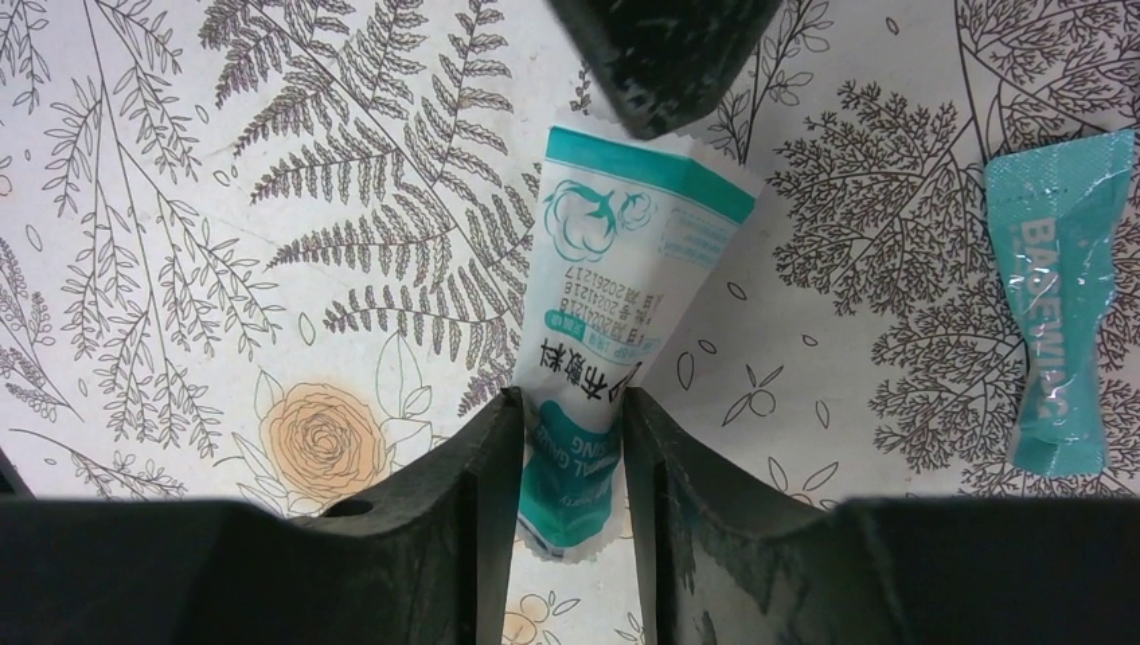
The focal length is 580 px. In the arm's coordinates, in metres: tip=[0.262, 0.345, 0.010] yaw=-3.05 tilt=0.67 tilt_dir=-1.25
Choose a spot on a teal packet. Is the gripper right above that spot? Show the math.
Teal packet: at (1054, 184)
Going straight down, the gripper lands at: (572, 400)
Gap right in the picture ≈ 0.102 m
Gap up in the picture ≈ 0.053 m
Picture right, in the arm's axes = (cos(yaw), sin(yaw)) = (cos(-3.05), sin(-3.05)) = (-0.996, -0.091)
Picture up, in the arm's axes = (-sin(yaw), cos(yaw)) = (0.091, -0.996)
Move = gap right · picture right + gap up · picture up = 0.102 · (-0.996, -0.091) + 0.053 · (0.091, -0.996) = (-0.097, -0.062) m
Goal = tip + move = (0.262, 0.345) + (-0.097, -0.062) = (0.165, 0.283) m
Distance to move = √((-0.097)² + (-0.062)²) = 0.115 m
Lined up (within 0.02 m)? 0.115 ≥ 0.02, so no
